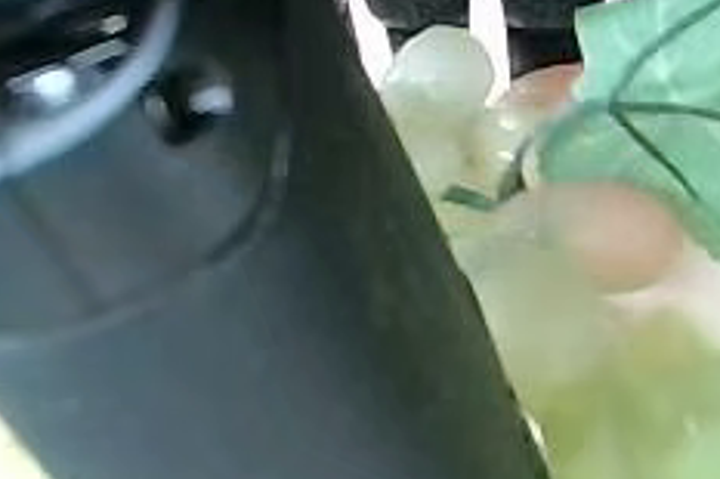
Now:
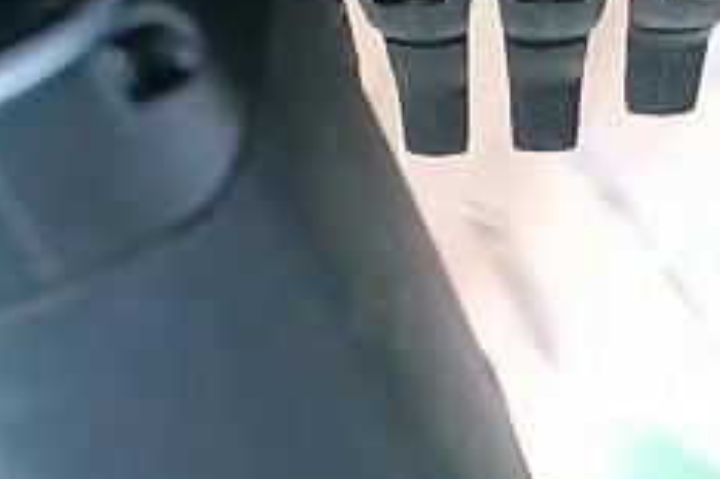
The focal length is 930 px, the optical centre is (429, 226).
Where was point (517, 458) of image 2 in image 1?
moved
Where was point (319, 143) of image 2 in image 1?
on the gripper
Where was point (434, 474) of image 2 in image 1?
on the gripper
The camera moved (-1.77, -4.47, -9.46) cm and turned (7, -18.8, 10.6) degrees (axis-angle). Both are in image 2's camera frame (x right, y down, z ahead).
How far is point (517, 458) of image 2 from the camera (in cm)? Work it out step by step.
In image 1: it moved, so can't triangulate
Depth by eye ≈ 8.2 cm
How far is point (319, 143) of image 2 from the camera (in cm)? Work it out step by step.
In image 1: it moves with the camera, so can't triangulate
Depth by eye ≈ 6.1 cm
